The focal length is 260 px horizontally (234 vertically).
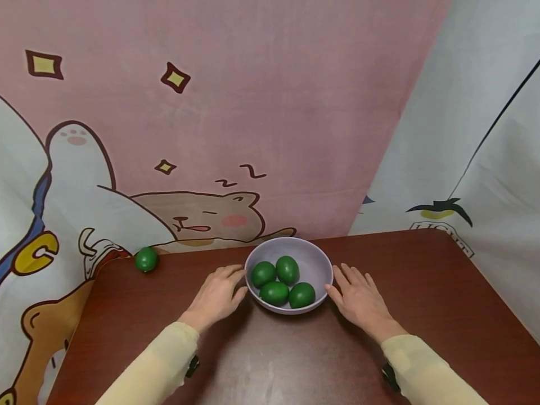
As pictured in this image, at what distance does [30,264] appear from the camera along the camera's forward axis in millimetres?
486

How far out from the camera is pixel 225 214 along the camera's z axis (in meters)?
0.64

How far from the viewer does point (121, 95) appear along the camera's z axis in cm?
36.9

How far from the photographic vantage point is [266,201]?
24.04 inches

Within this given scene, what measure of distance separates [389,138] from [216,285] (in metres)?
0.44

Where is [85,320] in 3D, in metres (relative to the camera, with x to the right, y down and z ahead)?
(-0.453, 0.321, 0.612)

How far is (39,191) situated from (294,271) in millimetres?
595

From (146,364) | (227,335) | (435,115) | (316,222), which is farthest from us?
(316,222)

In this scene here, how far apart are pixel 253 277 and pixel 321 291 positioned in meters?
0.17

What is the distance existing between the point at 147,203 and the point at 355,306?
49.1cm

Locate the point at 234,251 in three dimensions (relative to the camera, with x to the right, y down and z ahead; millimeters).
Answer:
(-109, 168, 813)

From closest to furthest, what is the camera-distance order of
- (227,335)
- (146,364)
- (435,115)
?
1. (146,364)
2. (435,115)
3. (227,335)

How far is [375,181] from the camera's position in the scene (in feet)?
1.99

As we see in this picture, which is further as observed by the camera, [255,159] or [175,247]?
[175,247]

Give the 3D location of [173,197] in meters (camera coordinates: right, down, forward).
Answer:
(-0.213, -0.013, 0.567)

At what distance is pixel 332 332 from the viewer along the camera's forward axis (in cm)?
59.5

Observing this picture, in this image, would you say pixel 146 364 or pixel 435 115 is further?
pixel 435 115

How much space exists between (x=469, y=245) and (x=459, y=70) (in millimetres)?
518

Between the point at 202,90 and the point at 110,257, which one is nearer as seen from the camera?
the point at 202,90

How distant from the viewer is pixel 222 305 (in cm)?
48.1

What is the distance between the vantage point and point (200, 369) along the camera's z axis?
552mm

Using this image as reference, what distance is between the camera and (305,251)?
2.191 feet

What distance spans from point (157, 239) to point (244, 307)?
308 millimetres
